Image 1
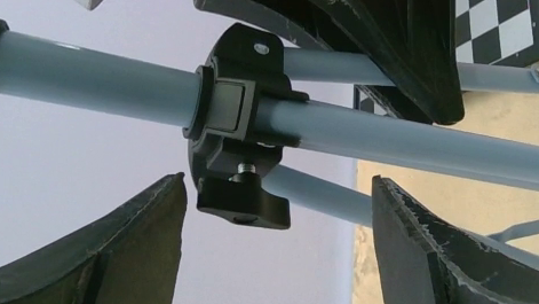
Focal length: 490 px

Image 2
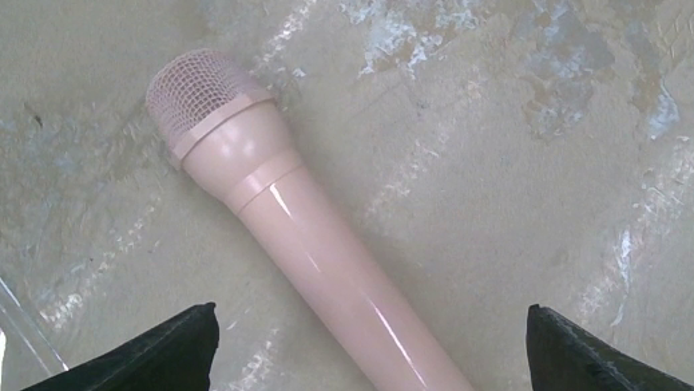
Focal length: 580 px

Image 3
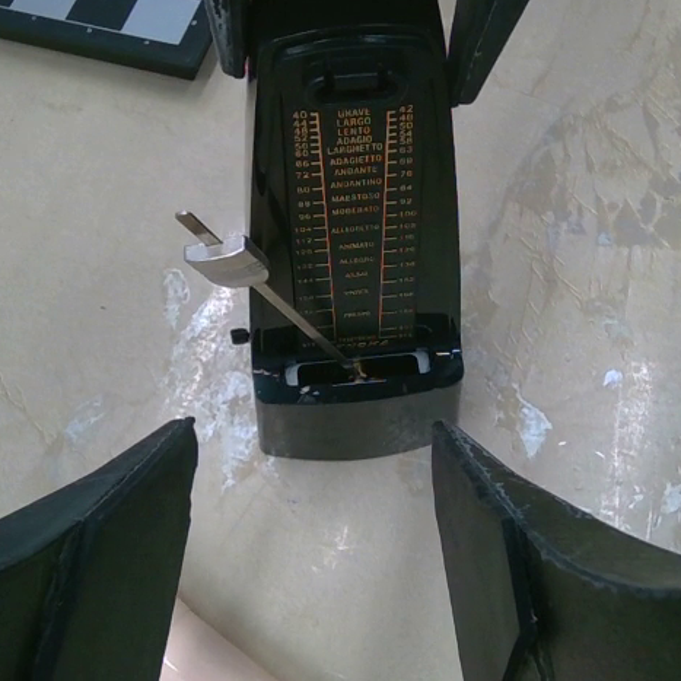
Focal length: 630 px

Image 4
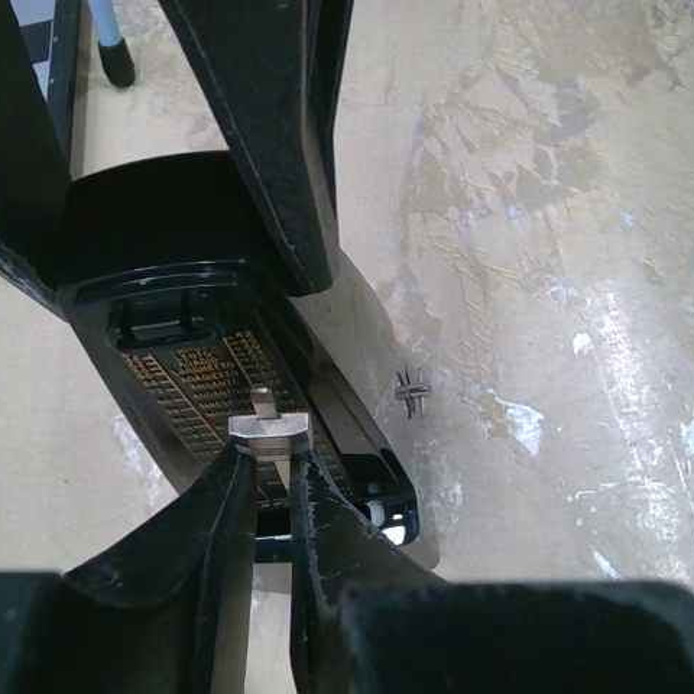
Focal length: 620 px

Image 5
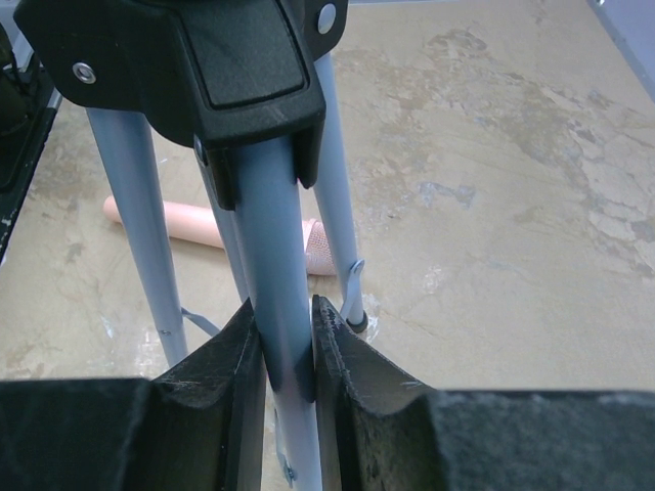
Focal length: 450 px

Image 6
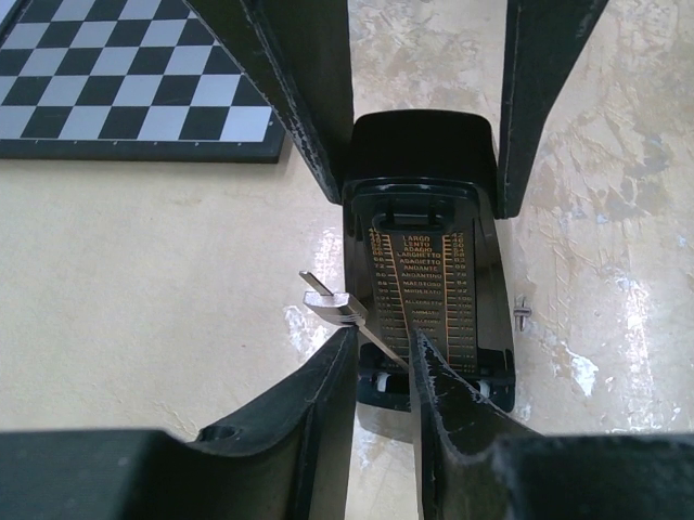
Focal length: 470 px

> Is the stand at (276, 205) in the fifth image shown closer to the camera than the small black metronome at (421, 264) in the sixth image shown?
Yes.
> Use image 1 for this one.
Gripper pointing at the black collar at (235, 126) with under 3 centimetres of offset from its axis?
Yes.
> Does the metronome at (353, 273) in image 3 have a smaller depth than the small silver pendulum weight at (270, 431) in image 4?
No.
